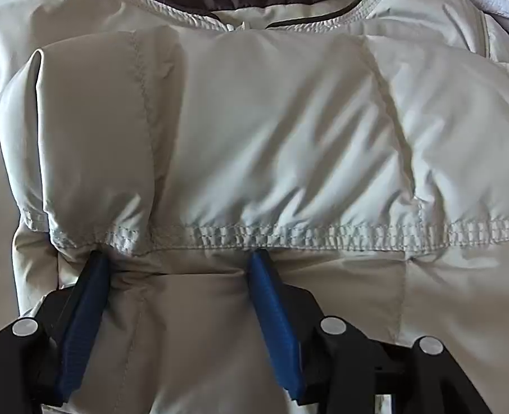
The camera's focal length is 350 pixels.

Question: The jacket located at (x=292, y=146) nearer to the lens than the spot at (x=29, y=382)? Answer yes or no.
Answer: no

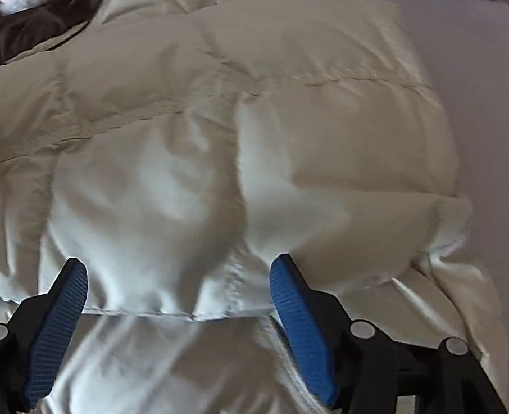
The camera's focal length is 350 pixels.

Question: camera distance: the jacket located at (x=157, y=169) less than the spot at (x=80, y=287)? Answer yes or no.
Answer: no

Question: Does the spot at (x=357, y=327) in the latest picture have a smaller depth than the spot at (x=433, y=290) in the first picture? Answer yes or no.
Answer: yes

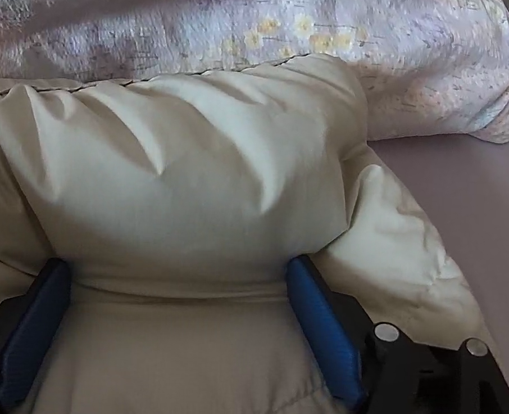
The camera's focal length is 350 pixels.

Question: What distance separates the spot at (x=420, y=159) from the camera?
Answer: 22.4 cm

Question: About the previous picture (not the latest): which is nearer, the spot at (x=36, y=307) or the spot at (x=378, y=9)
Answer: the spot at (x=36, y=307)

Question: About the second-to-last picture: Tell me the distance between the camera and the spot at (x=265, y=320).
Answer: 13.4 cm

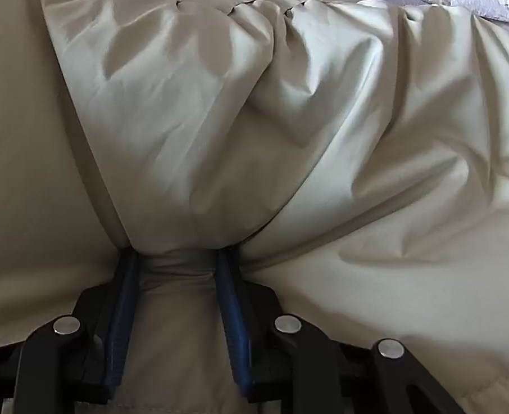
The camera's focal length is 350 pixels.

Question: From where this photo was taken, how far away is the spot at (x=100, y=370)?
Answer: 6.0 cm

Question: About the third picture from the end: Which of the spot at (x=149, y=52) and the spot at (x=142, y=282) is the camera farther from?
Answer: the spot at (x=149, y=52)

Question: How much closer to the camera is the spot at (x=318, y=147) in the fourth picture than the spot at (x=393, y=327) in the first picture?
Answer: 2.3 cm

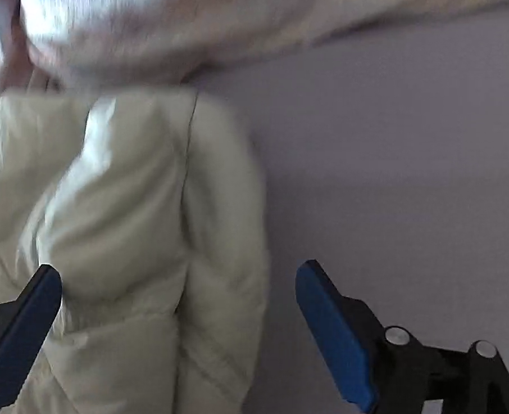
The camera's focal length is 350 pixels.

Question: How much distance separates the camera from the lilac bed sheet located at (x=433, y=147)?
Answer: 18.1 cm

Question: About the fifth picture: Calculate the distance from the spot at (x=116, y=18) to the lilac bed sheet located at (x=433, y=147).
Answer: 24.2 cm

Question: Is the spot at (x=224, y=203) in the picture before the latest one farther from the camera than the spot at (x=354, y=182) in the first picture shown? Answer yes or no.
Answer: no

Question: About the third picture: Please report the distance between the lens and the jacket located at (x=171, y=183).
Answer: 9.7 cm

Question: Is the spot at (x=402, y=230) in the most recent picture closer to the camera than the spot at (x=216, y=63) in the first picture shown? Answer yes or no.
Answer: no

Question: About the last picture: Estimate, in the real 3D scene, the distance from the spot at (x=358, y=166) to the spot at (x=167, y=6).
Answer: 18.1 cm

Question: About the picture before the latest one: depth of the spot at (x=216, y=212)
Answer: 9.3 cm

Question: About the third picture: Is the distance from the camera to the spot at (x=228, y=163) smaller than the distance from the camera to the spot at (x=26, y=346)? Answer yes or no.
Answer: no

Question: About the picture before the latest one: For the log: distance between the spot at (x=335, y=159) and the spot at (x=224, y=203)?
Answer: 3.2 cm

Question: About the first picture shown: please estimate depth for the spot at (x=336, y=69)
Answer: 12.0 cm

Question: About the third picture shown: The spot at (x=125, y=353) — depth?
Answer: 9.9 cm

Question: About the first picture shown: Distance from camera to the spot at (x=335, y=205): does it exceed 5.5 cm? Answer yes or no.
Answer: yes

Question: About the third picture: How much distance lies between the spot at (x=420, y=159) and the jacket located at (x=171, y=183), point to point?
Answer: 19.3 cm

